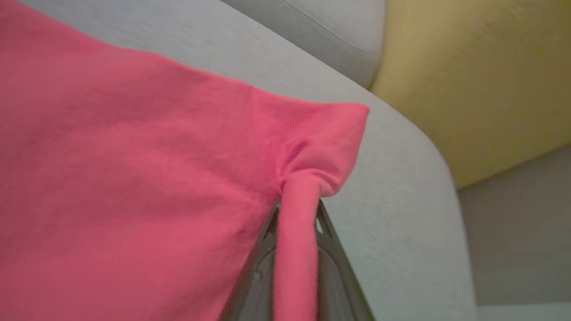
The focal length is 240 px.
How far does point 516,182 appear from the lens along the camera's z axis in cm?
43.7

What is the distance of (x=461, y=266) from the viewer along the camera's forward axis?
23.8cm

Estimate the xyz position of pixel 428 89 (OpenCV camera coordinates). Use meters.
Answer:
(0.237, -0.118, 0.395)

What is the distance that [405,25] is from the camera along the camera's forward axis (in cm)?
51.1

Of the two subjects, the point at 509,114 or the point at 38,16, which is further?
the point at 509,114

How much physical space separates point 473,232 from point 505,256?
7.3cm

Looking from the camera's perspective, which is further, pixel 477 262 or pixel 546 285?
pixel 477 262

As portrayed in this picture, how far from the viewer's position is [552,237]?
36.0cm

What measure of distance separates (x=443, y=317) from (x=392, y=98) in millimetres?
371

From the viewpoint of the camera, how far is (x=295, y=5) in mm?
428

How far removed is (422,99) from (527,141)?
19.5cm

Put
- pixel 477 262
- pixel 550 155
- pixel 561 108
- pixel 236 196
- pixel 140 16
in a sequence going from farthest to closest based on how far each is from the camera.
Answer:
pixel 477 262 → pixel 550 155 → pixel 561 108 → pixel 140 16 → pixel 236 196

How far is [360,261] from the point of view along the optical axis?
0.176 meters

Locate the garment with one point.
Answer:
[130, 184]

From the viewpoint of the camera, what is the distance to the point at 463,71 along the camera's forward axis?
13.96 inches

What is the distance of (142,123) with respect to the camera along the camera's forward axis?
15.5 centimetres

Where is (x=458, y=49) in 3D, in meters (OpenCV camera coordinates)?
(0.255, -0.165, 0.353)

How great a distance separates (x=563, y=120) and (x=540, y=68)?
0.363 ft
